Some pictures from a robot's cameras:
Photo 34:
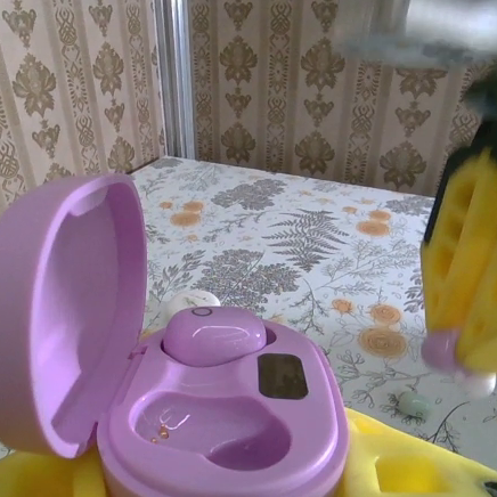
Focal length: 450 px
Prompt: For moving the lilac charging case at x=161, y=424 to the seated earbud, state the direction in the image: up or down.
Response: up

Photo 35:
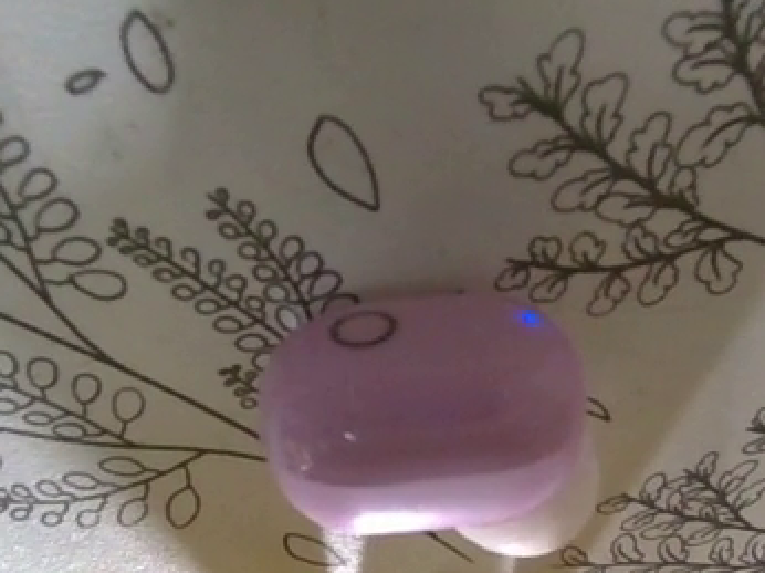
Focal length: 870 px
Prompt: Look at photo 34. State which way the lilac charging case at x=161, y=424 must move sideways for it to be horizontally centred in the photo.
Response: right

